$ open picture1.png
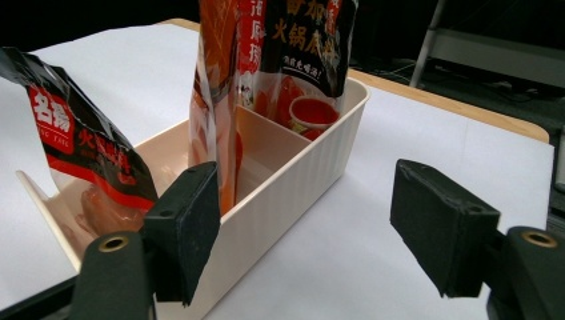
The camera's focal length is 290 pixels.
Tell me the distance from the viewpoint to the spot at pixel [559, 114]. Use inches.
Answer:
61.7 inches
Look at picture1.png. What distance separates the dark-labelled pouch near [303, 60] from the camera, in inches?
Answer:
8.9 inches
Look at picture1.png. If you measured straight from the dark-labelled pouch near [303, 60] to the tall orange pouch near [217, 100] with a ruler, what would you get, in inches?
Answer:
5.2 inches
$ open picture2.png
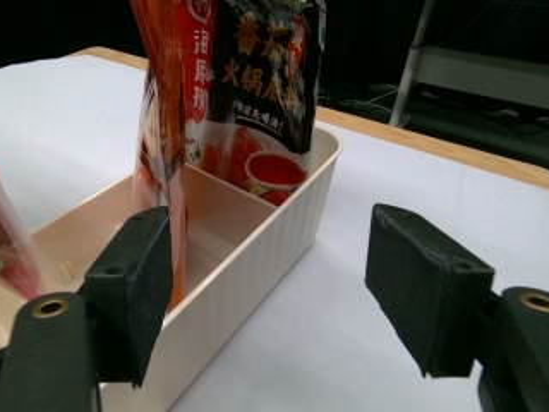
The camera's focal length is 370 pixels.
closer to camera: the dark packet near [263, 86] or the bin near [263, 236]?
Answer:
the bin
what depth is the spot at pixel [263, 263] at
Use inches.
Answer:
8.7 inches
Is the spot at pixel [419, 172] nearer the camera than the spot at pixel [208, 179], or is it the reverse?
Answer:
the spot at pixel [208, 179]
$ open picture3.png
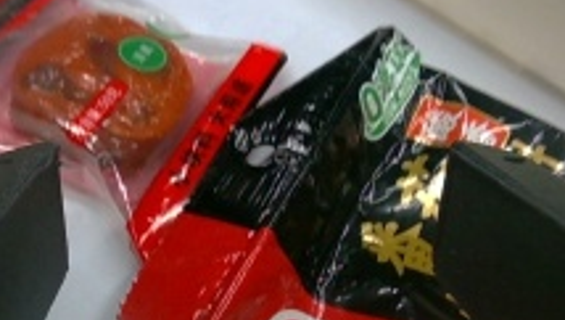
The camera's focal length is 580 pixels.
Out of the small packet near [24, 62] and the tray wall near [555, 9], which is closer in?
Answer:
the small packet
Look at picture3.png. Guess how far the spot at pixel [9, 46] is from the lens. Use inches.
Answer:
7.7 inches
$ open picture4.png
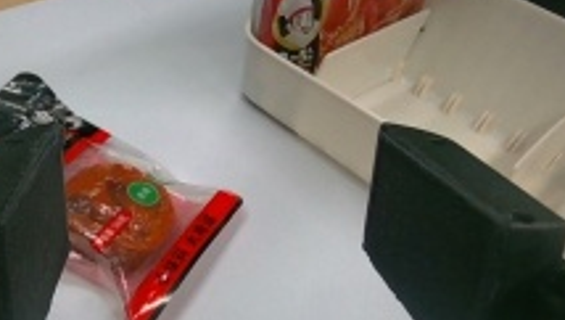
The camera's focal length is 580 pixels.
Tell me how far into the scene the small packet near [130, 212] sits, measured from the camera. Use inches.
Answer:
10.8 inches
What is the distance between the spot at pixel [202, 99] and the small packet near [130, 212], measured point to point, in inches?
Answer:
5.6 inches
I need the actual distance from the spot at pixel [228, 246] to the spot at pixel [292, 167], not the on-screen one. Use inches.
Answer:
3.2 inches
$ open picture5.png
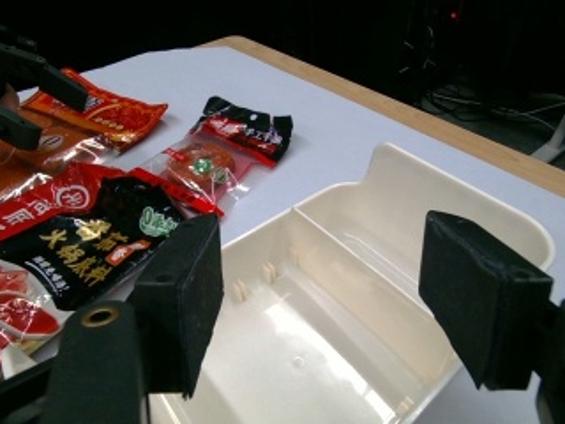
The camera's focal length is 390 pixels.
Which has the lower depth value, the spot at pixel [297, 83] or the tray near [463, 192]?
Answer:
the tray near [463, 192]
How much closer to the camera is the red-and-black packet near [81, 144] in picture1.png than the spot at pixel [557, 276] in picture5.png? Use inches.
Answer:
5.3 inches
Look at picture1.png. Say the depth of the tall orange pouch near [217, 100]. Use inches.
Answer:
4.4 inches
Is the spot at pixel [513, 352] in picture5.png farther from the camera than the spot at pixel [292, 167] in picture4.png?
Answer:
no
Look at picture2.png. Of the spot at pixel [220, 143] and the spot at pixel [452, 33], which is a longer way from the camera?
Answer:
the spot at pixel [452, 33]
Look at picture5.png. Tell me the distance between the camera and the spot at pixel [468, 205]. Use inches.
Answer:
8.7 inches
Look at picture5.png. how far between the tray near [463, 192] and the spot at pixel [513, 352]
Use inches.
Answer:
6.7 inches
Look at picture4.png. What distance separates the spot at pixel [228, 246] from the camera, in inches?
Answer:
12.0 inches
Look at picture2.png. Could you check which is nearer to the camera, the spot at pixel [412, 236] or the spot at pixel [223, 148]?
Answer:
the spot at pixel [412, 236]
